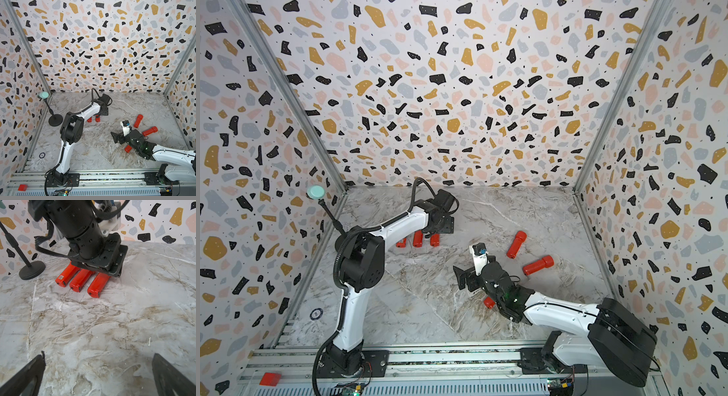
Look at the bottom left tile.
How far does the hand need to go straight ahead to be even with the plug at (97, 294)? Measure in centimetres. 21.5
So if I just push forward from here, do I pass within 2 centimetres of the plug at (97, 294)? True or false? false
